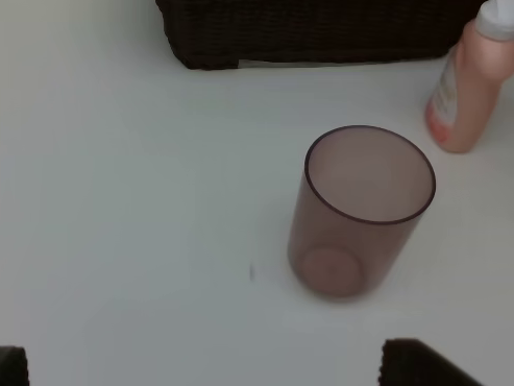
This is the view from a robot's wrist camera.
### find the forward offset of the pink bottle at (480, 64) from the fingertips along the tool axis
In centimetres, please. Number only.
32

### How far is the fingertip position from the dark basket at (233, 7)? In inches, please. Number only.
15

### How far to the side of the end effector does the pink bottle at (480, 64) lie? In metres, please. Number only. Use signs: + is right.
0.19

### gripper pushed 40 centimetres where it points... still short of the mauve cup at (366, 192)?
no

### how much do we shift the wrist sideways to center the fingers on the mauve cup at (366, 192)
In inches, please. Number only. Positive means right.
4

